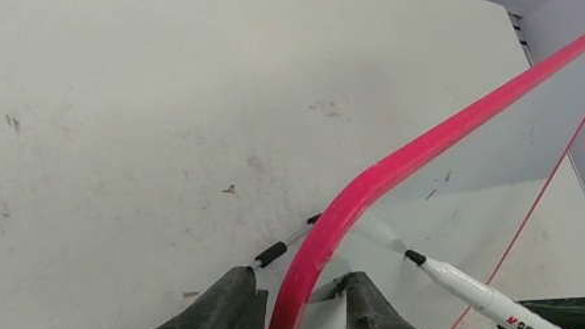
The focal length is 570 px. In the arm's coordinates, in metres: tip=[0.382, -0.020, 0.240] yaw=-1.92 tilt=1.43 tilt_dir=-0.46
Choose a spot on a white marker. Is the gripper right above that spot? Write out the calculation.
White marker: pixel (502, 311)
Spot straight below the gripper: (300, 281)
Error right in the picture ≈ 0.094 m
Error up in the picture ≈ 0.014 m, ignoring height (the point only appears below the landing spot because of the viewpoint)
Picture right, in the arm's axes = (cos(yaw), sin(yaw)) = (cos(-1.92), sin(-1.92)) = (-0.342, -0.940)
Picture up, in the arm's axes = (-sin(yaw), cos(yaw)) = (0.940, -0.342)
Move = error right × picture right + error up × picture up = 0.094 × (-0.342, -0.940) + 0.014 × (0.940, -0.342) = (-0.019, -0.093) m
Target = tip + move = (0.382, -0.020) + (-0.019, -0.093) = (0.363, -0.113) m
Distance to move = √((-0.019)² + (-0.093)²) = 0.095 m
Lined up (within 0.02 m)? 0.095 ≥ 0.02, so no
